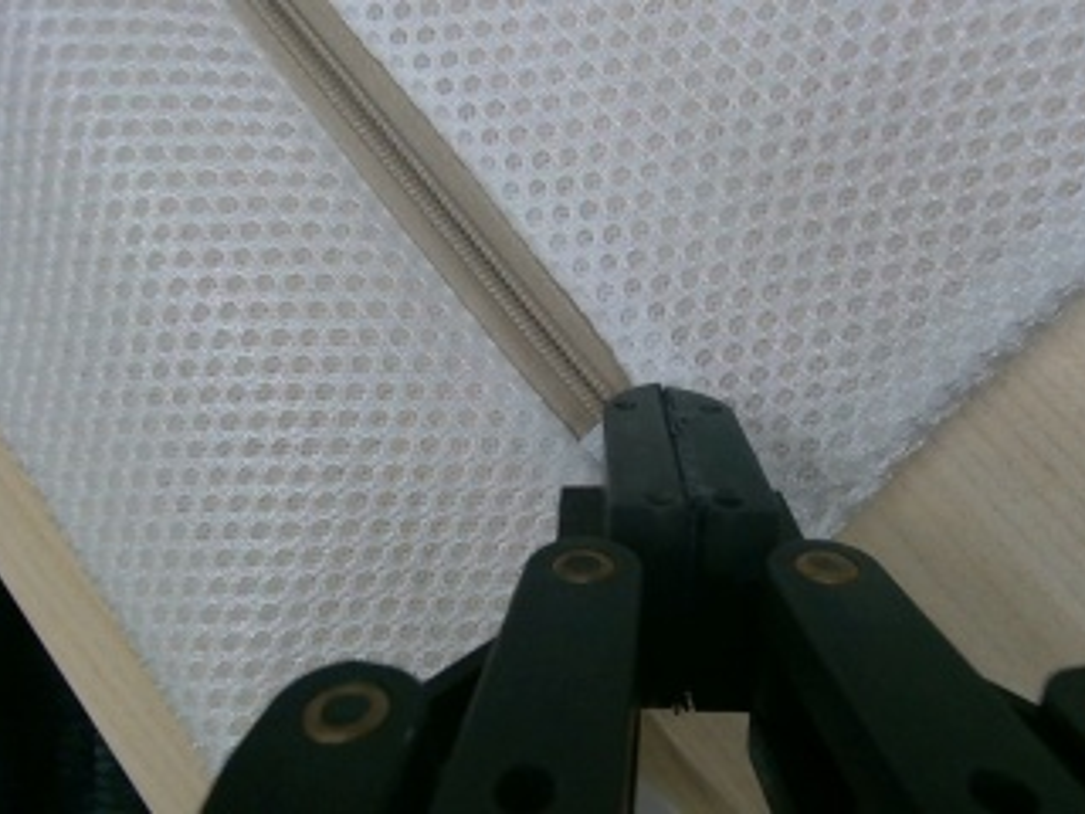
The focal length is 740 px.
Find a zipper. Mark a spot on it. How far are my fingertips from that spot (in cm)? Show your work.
Where the fingertips would meet: at (657, 449), depth ≈ 11.2 cm
Zipper: at (398, 150), depth ≈ 11.9 cm
Ahead = object depth − fingertip depth = 11.9 − 11.2 = 0.7 cm
Right of the fingertips ≈ -4.1 cm
Down from the fingertips ≈ -4.8 cm
Distance = √(ahead² + right² + down²) = √(0.7² + (-4.1)² + (-4.8)²) = 6.4 cm
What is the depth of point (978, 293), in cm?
10.2
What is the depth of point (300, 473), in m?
0.119
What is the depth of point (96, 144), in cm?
12.8
